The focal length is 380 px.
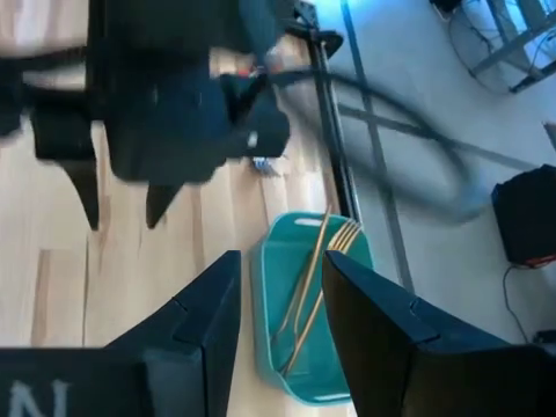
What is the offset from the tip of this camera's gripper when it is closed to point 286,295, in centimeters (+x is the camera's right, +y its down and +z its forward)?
(0.6, 9.4, 37.9)

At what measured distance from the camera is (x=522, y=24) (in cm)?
289.4

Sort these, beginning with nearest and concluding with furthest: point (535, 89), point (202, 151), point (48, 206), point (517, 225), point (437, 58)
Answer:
1. point (202, 151)
2. point (48, 206)
3. point (517, 225)
4. point (437, 58)
5. point (535, 89)

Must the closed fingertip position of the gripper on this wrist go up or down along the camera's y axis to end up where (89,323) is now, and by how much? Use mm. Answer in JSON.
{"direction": "down", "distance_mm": 96}

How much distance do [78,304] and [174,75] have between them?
0.970ft

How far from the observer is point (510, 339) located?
2.12 meters

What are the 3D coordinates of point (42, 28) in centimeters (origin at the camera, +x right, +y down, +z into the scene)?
(-29.2, -22.3, 44.7)

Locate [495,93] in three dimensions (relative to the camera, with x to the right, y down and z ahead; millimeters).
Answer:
(1739, -927, 3125)

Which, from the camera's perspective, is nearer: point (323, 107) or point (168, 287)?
point (168, 287)

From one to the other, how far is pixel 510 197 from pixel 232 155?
2638 mm

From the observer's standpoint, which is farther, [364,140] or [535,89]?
[535,89]

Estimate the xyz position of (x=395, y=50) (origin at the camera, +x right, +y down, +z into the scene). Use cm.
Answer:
(78.9, -106.7, 259.1)

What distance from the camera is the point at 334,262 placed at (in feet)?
0.33

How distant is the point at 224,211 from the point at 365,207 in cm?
148.1

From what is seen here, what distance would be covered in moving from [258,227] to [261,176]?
7.8cm

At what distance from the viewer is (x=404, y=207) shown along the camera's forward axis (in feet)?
6.72

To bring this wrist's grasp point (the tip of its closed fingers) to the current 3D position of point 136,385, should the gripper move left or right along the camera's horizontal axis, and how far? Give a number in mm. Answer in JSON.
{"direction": "left", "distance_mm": 17}

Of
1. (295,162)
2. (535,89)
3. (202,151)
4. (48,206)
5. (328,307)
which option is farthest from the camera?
(535,89)

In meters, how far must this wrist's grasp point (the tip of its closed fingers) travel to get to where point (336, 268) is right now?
0.02

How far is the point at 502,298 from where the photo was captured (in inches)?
87.03

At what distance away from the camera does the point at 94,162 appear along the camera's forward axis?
0.20 m

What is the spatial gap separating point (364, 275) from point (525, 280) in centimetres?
276.3

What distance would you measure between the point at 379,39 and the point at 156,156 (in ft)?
8.90

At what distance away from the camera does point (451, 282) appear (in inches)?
80.13

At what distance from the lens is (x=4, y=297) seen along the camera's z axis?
0.33 m

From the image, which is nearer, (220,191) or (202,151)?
(202,151)

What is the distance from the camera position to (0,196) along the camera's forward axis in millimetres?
360
